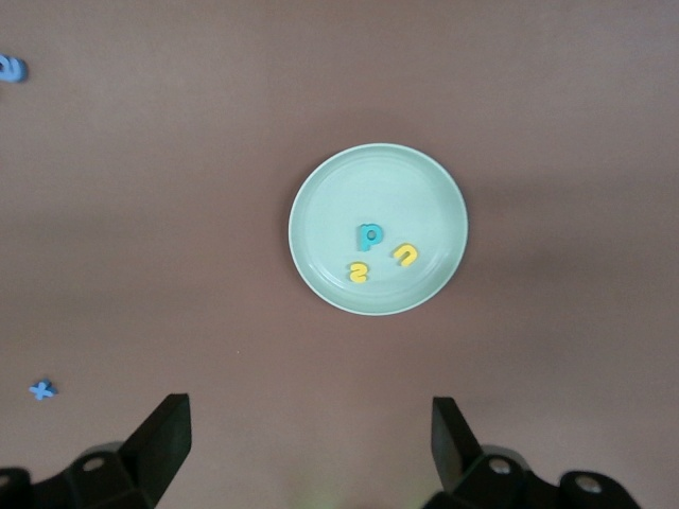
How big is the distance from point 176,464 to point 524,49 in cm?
46.9

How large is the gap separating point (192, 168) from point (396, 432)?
439 mm

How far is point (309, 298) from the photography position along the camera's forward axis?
50.8cm

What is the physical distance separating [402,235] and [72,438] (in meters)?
0.544

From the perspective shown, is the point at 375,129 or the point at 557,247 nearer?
the point at 375,129

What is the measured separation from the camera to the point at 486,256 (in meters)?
0.491

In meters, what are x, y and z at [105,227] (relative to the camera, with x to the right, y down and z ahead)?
(-0.277, -0.034, 0.477)

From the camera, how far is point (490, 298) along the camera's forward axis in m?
0.510

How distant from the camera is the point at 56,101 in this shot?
1.421 feet

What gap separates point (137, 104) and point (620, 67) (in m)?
0.510

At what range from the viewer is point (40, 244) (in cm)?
48.4

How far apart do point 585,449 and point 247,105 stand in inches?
25.52

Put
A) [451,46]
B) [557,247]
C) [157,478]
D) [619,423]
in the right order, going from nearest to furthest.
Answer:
[157,478], [451,46], [557,247], [619,423]

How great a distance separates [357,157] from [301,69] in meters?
0.107

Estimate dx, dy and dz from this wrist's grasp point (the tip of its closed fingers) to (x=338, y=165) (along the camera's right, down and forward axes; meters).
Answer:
(0.007, -0.157, 0.281)

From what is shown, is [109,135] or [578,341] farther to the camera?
[578,341]

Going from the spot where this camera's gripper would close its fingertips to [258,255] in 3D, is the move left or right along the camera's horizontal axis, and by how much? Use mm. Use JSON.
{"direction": "left", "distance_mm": 89}

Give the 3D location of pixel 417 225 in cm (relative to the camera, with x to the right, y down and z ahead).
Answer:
(8.7, -3.6, 47.4)

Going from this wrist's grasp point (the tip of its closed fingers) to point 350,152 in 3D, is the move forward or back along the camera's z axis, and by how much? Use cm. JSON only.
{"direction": "forward", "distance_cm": 26.9}

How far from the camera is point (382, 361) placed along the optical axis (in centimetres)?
53.8

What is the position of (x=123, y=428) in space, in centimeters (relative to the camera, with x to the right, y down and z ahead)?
(-30.8, 24.4, 57.3)

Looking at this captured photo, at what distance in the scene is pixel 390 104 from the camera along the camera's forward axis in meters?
0.436

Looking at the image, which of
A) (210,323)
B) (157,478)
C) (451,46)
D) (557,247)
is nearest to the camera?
(157,478)

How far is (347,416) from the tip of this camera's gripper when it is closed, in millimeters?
434

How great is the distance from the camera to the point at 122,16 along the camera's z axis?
40.8 centimetres

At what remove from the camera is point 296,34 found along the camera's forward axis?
0.414m

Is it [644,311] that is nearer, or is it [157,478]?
[157,478]
